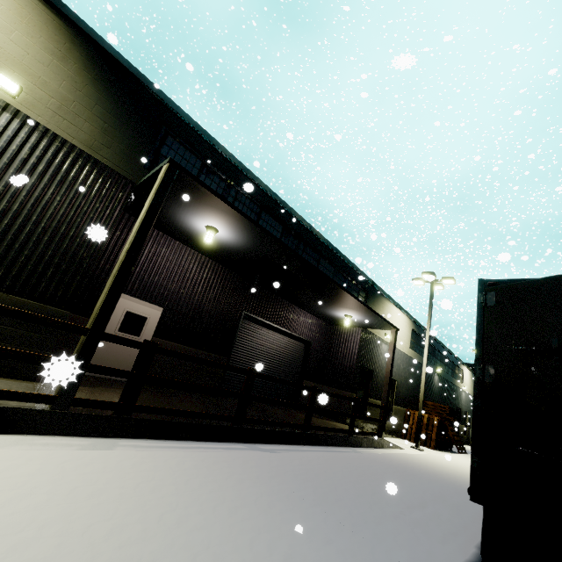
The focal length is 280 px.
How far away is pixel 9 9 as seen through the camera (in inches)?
223

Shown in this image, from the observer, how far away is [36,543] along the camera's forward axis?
1997 mm

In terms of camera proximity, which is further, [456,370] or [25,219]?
[456,370]

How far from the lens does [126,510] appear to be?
8.73ft

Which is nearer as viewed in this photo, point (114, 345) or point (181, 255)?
point (114, 345)

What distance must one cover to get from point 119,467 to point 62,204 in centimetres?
557

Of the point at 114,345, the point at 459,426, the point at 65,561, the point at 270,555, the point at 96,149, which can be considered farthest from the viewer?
the point at 459,426

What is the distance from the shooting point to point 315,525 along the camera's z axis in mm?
3361

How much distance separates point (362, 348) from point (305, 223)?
25.2 ft

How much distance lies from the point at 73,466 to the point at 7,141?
6.24 metres

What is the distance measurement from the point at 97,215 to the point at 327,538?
7.43 meters

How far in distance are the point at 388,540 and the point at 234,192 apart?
9.30 metres

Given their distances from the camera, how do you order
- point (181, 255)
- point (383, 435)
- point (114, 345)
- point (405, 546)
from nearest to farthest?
point (405, 546)
point (114, 345)
point (181, 255)
point (383, 435)

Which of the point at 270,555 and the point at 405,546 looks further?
the point at 405,546

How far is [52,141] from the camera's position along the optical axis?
6078 millimetres

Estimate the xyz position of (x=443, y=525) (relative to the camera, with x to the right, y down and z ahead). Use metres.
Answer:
(2.63, 3.95, 4.54)

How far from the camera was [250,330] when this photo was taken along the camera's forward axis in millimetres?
12695

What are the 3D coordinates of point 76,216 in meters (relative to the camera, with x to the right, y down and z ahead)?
(-4.61, -1.46, 6.34)

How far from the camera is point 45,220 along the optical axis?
5945 mm

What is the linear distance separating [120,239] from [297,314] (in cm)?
877

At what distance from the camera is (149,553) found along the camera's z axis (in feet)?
7.24

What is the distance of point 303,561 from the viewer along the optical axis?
263 cm

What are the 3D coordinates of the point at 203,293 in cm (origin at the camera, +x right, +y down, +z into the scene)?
(-297, 49, 1075)
